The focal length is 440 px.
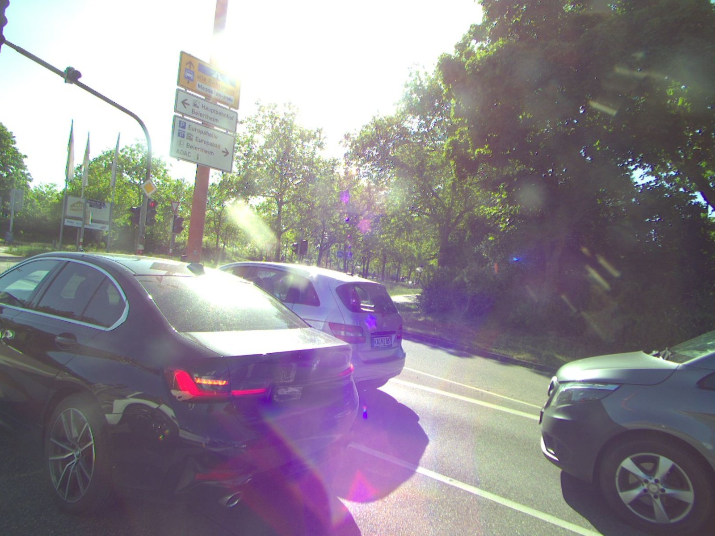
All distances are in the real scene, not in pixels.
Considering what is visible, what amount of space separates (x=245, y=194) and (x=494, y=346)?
84.4 ft

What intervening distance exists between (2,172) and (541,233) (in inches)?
2511

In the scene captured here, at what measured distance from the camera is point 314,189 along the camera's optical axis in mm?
35002

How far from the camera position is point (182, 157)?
12.6m

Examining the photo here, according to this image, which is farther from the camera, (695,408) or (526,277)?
(526,277)

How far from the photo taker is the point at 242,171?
33959 mm

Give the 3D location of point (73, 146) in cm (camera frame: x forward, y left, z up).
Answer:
(3317, 2141, 880)

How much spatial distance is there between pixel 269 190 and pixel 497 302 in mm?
23599

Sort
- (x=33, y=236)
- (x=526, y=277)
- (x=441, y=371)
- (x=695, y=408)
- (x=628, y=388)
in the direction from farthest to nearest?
(x=33, y=236) → (x=526, y=277) → (x=441, y=371) → (x=628, y=388) → (x=695, y=408)

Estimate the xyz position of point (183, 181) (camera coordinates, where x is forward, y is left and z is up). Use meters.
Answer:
(75.99, 29.95, 14.39)

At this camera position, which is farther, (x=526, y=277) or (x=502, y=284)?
(x=526, y=277)

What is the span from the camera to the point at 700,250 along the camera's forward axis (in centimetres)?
1419

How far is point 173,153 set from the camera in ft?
40.8

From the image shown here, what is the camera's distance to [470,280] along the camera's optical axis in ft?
55.7

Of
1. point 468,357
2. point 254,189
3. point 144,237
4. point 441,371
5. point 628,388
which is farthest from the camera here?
point 144,237

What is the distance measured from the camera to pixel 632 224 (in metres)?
15.1

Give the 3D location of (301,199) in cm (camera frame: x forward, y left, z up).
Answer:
(3437, 433, 507)

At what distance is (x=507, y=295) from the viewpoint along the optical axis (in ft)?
51.4

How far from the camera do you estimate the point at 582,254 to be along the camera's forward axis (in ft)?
56.6

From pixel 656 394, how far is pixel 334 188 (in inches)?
1413

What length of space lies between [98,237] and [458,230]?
50.1m

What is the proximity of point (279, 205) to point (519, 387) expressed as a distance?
31764mm

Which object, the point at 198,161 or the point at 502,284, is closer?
the point at 198,161
